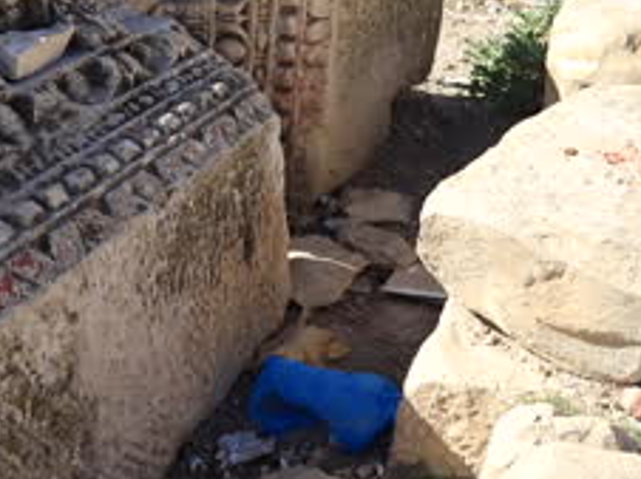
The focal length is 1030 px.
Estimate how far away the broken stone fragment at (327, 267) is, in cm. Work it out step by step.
Edge pixels: (289, 265), (367, 265)
Physical size ≈ 26.8 cm
Size in the image = 367 − 289 = 78 px
Distance = focal length × physical size ÷ size in the image = 1030 × 26.8 ÷ 78 = 353.9 cm
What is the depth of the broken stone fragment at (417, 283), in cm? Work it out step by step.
Edge pixels: (381, 285), (446, 294)
Physical size ≈ 22.6 cm
Size in the image = √((446 − 381)² + (294 − 285)²) = 66 px
Distance = focal length × physical size ÷ size in the image = 1030 × 22.6 ÷ 66 = 352.7 cm
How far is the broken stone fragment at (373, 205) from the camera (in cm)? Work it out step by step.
Edge pixels: (340, 205), (414, 207)
Physical size ≈ 29.4 cm
Size in the image = √((414 − 340)² + (207 − 205)²) = 74 px
Distance = focal length × physical size ÷ size in the image = 1030 × 29.4 ÷ 74 = 409.2 cm
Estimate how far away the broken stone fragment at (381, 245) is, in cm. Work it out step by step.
Edge pixels: (336, 232), (417, 258)
Physical size ≈ 31.4 cm
Size in the image = √((417 − 336)² + (258 − 232)²) = 85 px
Distance = focal length × physical size ÷ size in the image = 1030 × 31.4 ÷ 85 = 380.5 cm
